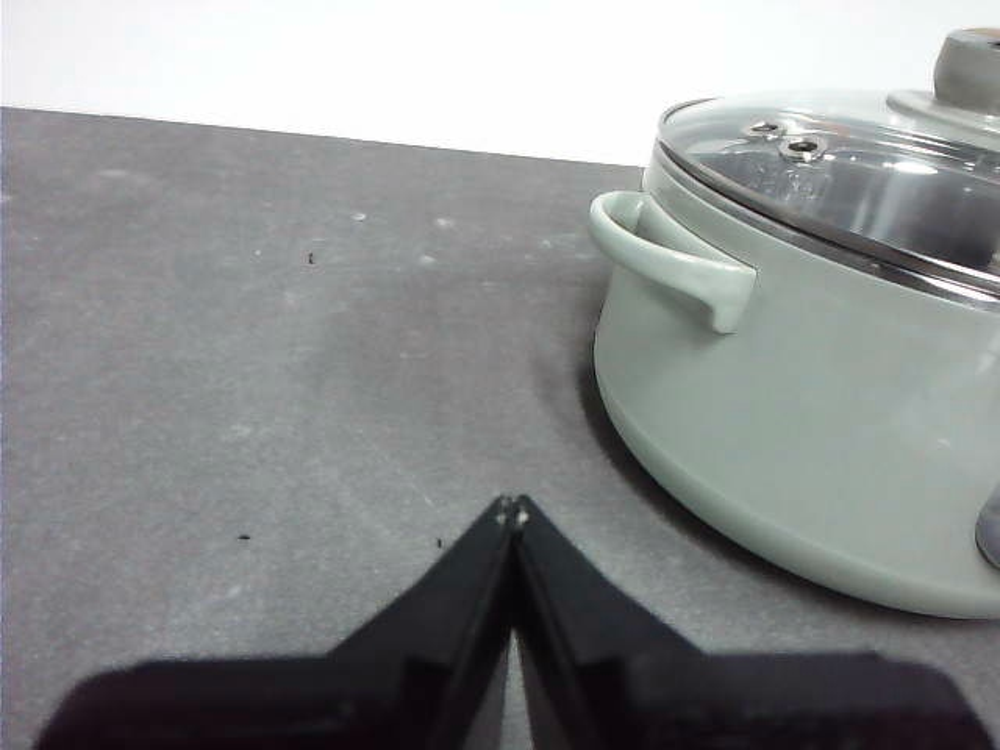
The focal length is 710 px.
Which way must the camera pan, right or left, for the round knob near (966, 71) to arrive at the middle of the frame?
right
Sideways bump of the round knob near (966, 71) with the gripper: leading edge is right or left, camera view?
right
